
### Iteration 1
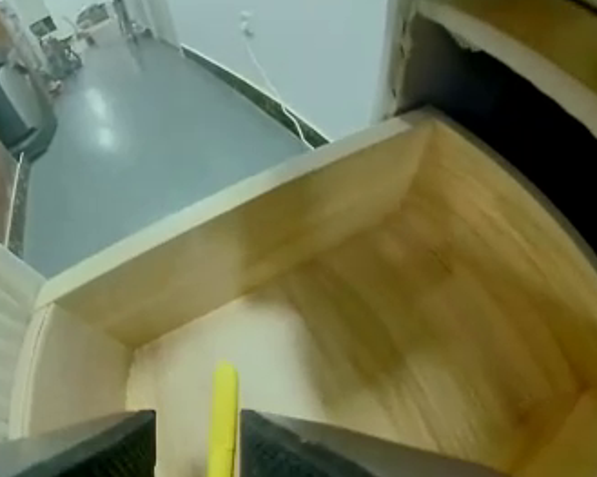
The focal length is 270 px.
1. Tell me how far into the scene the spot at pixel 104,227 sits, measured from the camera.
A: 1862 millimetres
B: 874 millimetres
B
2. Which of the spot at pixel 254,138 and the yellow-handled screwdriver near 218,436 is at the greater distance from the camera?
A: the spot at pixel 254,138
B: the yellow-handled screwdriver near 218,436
A
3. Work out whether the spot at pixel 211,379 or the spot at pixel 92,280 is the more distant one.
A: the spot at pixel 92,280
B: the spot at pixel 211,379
B

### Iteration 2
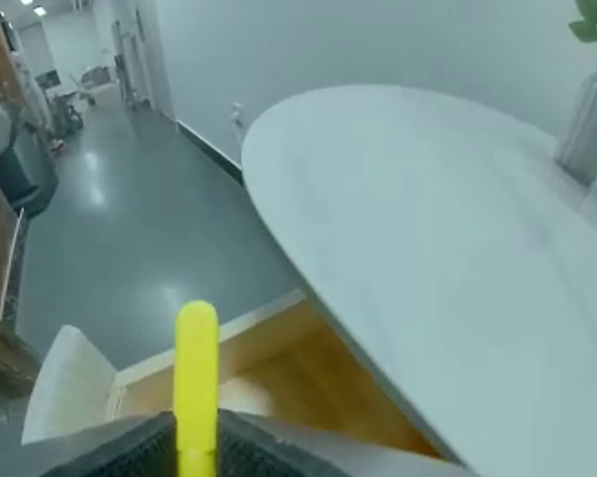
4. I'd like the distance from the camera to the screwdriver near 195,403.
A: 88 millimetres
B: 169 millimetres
A
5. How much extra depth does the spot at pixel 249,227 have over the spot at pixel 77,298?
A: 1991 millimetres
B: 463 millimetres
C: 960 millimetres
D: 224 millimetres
B
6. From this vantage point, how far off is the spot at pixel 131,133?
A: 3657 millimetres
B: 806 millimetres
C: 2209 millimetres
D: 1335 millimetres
C
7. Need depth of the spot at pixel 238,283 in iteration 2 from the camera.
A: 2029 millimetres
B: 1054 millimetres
B
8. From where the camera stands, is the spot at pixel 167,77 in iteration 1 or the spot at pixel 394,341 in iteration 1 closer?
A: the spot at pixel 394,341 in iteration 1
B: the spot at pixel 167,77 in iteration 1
A
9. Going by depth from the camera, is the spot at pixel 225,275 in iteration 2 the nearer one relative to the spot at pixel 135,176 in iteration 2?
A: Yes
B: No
A
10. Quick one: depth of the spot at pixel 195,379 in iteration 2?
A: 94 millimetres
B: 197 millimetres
A
